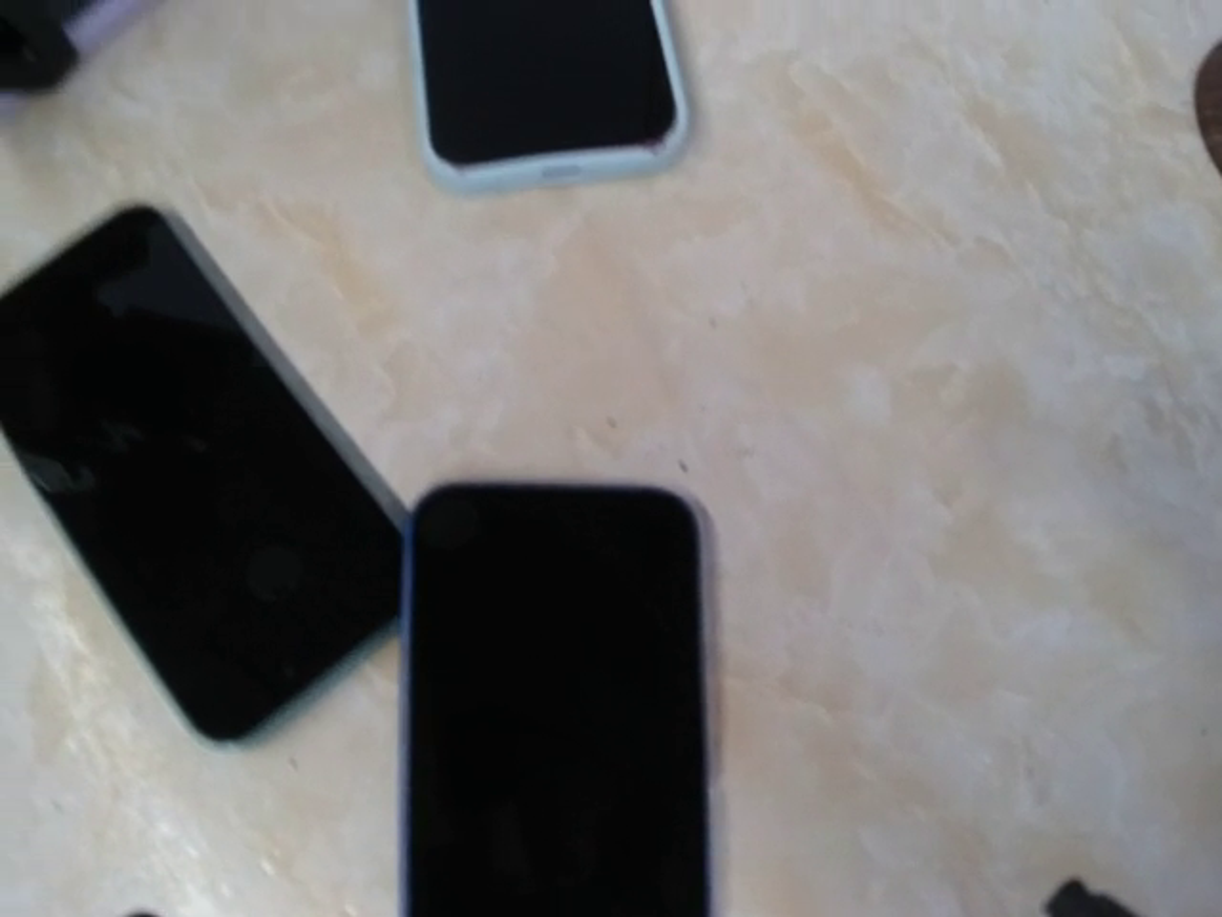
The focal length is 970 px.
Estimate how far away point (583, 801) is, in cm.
21.7
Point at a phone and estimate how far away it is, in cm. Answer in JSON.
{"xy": [558, 734], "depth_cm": 22.0}
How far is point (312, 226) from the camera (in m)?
0.266
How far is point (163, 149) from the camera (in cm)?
27.2
